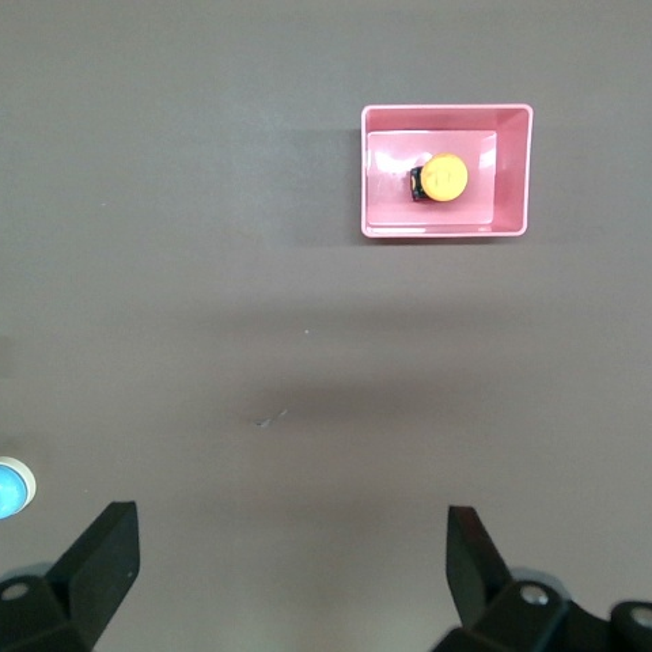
(1) How far do I need to slide sideways to line up with the yellow button near x=444, y=173, in centimeters? Just the number. Positive means right.
Solution: 10.8
(2) wrist cam: the yellow button near x=444, y=173 above or below the jaws' center line, how far
(Unit: centimeters) Just the number. Use signs: + is up.
Solution: 15.6
(3) the depth at the yellow button near x=444, y=173, in centimeters? Just the number.
Solution: 43.8
